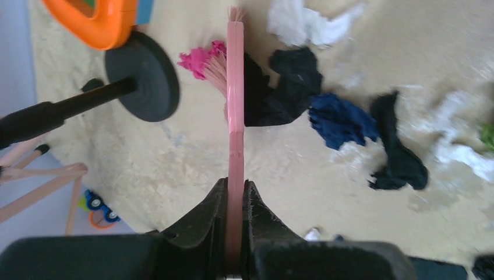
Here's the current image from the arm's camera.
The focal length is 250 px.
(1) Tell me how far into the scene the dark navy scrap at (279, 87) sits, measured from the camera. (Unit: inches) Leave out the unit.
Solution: 8.6
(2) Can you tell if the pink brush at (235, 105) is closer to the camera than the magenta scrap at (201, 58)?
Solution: Yes.
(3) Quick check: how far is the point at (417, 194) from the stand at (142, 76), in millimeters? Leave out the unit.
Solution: 305
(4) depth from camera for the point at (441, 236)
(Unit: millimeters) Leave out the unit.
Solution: 233
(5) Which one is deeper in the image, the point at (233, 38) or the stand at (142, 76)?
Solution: stand at (142, 76)
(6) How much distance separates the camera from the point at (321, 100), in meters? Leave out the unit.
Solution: 0.208
